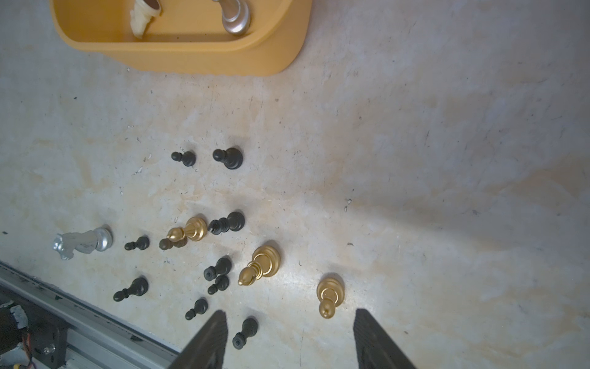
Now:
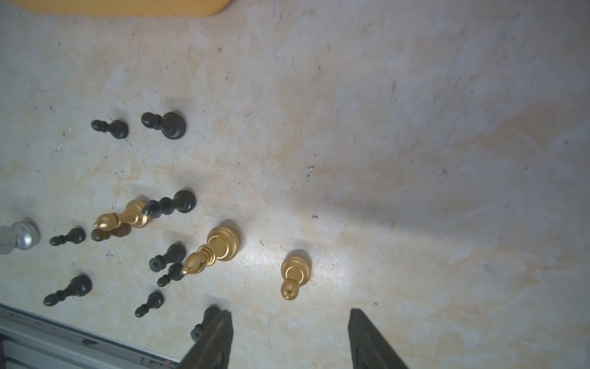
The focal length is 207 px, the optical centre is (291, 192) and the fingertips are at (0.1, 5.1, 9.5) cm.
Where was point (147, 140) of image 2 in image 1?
[209, 168]
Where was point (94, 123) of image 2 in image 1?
[173, 154]
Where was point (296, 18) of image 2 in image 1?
[343, 78]
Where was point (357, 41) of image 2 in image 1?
[394, 97]
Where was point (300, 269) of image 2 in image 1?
[335, 291]
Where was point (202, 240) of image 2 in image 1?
[247, 256]
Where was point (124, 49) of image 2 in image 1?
[200, 97]
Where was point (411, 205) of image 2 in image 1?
[442, 240]
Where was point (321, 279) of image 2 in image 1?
[353, 303]
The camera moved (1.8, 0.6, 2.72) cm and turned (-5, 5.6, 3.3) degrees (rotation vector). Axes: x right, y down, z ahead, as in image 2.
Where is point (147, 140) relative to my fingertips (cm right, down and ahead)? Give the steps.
Same point in image 1: (209, 168)
Lens distortion: small
With the camera's turn undone = (209, 168) rotated by (5, -5.6, -3.3) degrees = (181, 154)
Disparity in x = 181 - 147 = 34 px
Pixels from centre = 181 - 291 = -110 px
Depth = (focal length * move right - pixels from centre * move ahead) / disparity = (207 * 1.8 - (-110) * 2.72) / 34 = (372.6 - (-299.2)) / 34 = 671.8 / 34 = 19.8 cm
Right of the camera ~ -13.8 cm
Down from the camera ~ -4.7 cm
Offset = (right, down, depth) - fingertips = (-13.8, -4.7, 19.8) - (0.1, 5.1, 9.5) = (-13.9, -9.8, 10.3) cm
Is that point where the fingertips would close? no
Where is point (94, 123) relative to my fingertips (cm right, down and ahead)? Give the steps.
Same point in image 1: (173, 154)
Lens distortion: small
With the camera's turn undone = (173, 154) rotated by (5, -5.6, -3.3) degrees = (139, 140)
Disparity in x = 139 - 94 = 45 px
Pixels from centre = 139 - 291 = -152 px
Depth = (focal length * move right - pixels from centre * move ahead) / disparity = (207 * 1.8 - (-152) * 2.72) / 45 = (372.6 - (-413.44)) / 45 = 786.04 / 45 = 17.5 cm
Right of the camera ~ -16.7 cm
Down from the camera ~ -5.5 cm
Offset = (right, down, depth) - fingertips = (-16.7, -5.5, 17.5) - (0.1, 5.1, 9.5) = (-16.8, -10.6, 8.0) cm
Is that point where the fingertips would close? no
